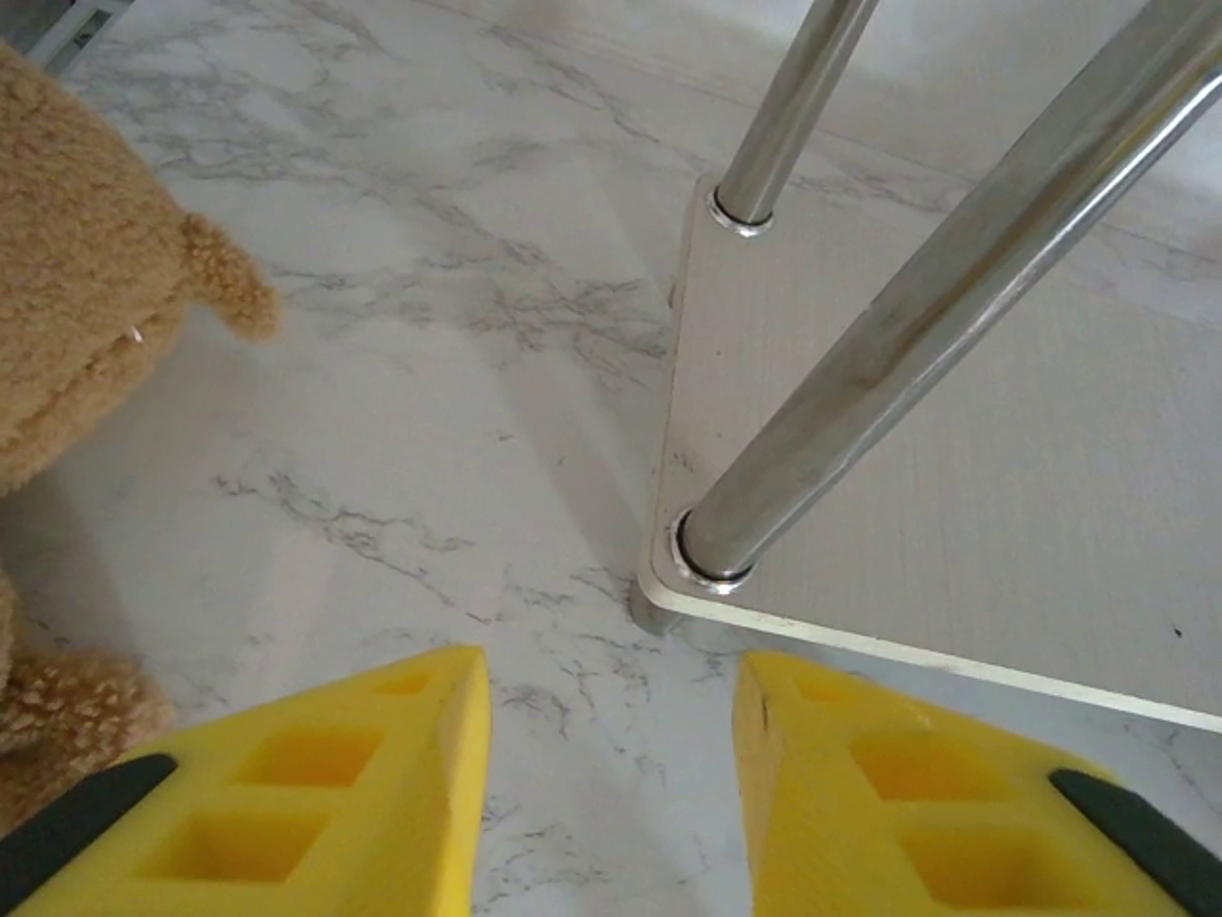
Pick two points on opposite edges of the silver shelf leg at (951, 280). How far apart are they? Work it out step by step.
Real size ≈ 1.8 cm
Endpoints: (919, 249), (994, 322)
Apparent size = √((994 − 919)² + (322 − 249)²) = 105 px
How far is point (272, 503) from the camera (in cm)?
28.0
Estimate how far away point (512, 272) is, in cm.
36.1
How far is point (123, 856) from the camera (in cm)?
5.1
